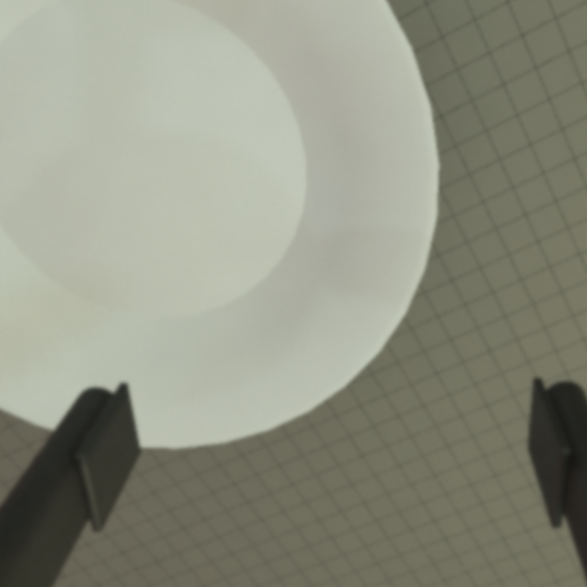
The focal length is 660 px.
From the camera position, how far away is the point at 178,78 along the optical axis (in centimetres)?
20.2

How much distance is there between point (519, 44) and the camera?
18.6cm

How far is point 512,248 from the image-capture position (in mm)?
216

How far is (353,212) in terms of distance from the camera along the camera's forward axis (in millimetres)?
206

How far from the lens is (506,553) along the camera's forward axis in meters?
0.28

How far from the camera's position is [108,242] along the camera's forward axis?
0.23 meters

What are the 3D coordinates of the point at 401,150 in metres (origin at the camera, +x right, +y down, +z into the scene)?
(0.031, -0.042, 0.186)

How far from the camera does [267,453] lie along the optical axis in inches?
10.60

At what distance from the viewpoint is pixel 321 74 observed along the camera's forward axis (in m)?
0.19

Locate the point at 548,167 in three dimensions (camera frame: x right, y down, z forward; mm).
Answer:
(82, -41, 201)
